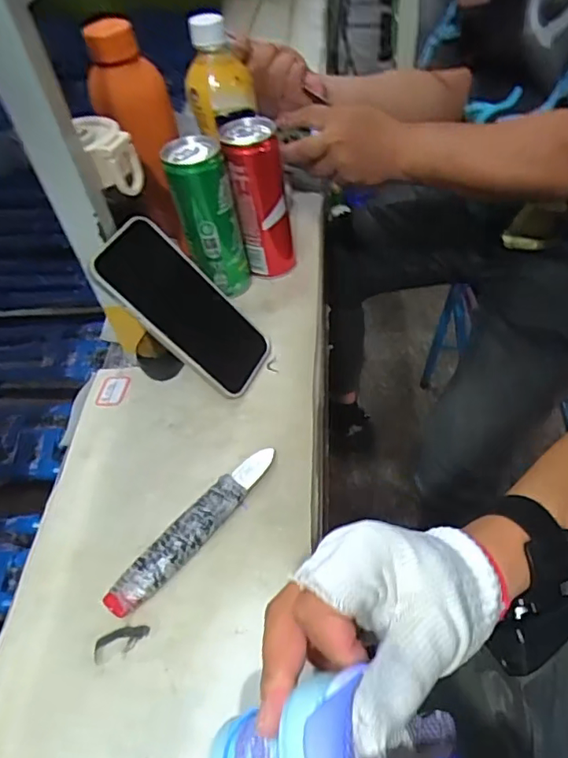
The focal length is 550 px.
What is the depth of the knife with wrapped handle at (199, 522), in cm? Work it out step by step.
Edge pixels: (110, 612), (274, 449)
Real span parallel to the image plane ≈ 17.7 cm
Apparent span = √((274 − 110)² + (612 − 449)²) = 231 px
Distance from the camera = focal length × real span ÷ apparent span = 550 × 17.7 ÷ 231 = 42.1 cm
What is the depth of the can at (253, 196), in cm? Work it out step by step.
Edge pixels: (244, 117), (275, 278)
Real span parallel to the image plane ≈ 16.9 cm
Apparent span = √((275 − 244)² + (278 − 117)²) = 164 px
Distance from the camera = focal length × real span ÷ apparent span = 550 × 16.9 ÷ 164 = 56.7 cm
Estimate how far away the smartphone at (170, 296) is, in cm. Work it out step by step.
Edge pixels: (111, 238), (253, 380)
Real span parallel to the image plane ≈ 17.7 cm
Apparent span = √((253 − 111)² + (380 − 238)²) = 201 px
Distance from the camera = focal length × real span ÷ apparent span = 550 × 17.7 ÷ 201 = 48.4 cm
